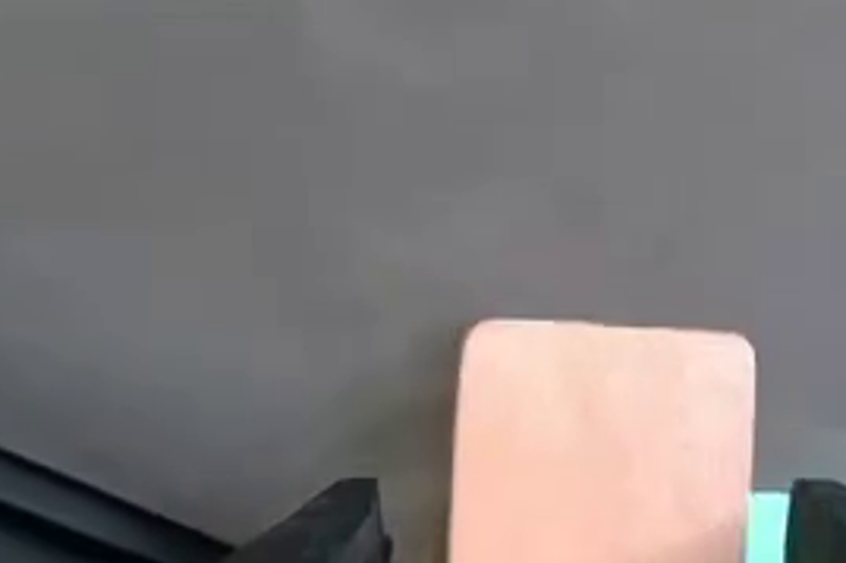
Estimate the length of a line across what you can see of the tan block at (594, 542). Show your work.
True size ≈ 2.9 cm
Edge pixels: (447, 533), (742, 553)
Apparent size = sqrt((742 - 447)^2 + (553 - 533)^2) = 296 px
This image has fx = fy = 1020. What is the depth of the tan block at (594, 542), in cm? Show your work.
Depth = focal length * true size / apparent size = 1020 * 2.9 / 296 = 10.0 cm
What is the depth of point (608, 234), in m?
0.097
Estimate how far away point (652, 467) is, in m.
0.099
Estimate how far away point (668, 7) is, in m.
0.080
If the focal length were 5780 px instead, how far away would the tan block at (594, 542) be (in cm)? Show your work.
Depth = focal length * true size / apparent size = 5780 * 2.9 / 296 = 56.6 cm
